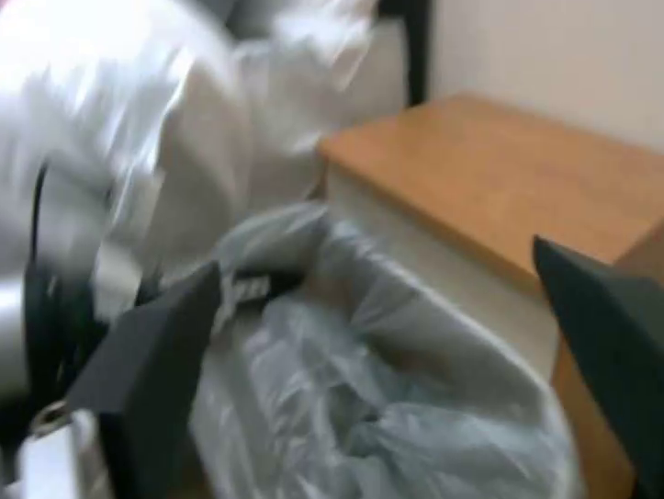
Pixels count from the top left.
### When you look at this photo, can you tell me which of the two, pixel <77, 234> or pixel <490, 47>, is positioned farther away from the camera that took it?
Pixel <490, 47>.

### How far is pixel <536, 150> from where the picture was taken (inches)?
22.9 inches.

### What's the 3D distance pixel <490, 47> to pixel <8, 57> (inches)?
26.9 inches.

